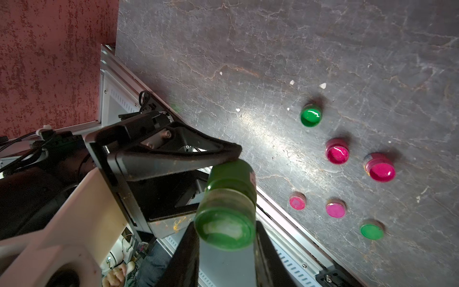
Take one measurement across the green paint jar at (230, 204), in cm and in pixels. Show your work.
Actual size: about 3.0 cm
Endpoints: (199, 204), (255, 205)
Size in the image = sqrt((255 - 199)^2 + (205 - 204)^2) = 56 px
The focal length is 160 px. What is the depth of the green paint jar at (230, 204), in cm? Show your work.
Depth = focal length * actual size / size in the image = 160 * 3.0 / 56 = 8.6 cm
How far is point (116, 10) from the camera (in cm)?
46.9
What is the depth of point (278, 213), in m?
0.381
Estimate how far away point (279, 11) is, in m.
0.260
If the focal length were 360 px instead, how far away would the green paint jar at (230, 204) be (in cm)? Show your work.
Depth = focal length * actual size / size in the image = 360 * 3.0 / 56 = 19.3 cm
